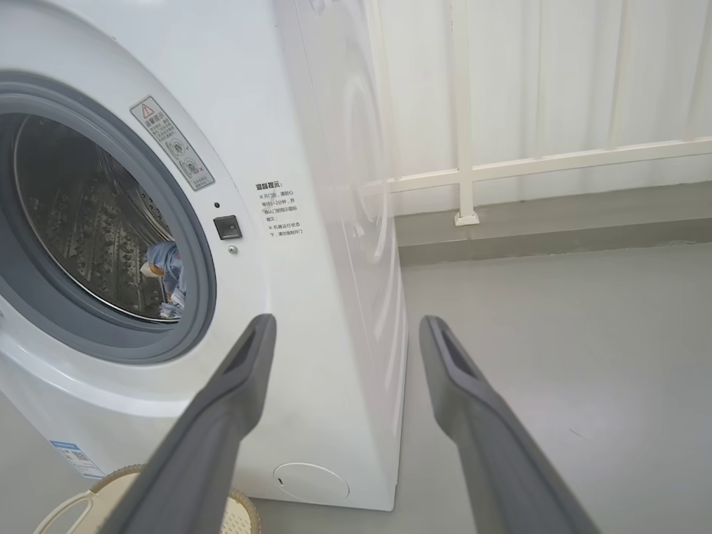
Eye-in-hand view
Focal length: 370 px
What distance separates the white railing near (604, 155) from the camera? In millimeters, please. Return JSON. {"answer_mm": 984}
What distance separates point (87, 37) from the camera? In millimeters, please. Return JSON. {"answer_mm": 251}
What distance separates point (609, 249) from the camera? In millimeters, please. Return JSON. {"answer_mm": 1007}
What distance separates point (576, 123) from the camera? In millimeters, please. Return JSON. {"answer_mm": 986}
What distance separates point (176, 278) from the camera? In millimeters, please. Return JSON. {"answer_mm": 509}
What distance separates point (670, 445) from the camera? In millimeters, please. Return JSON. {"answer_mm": 535}
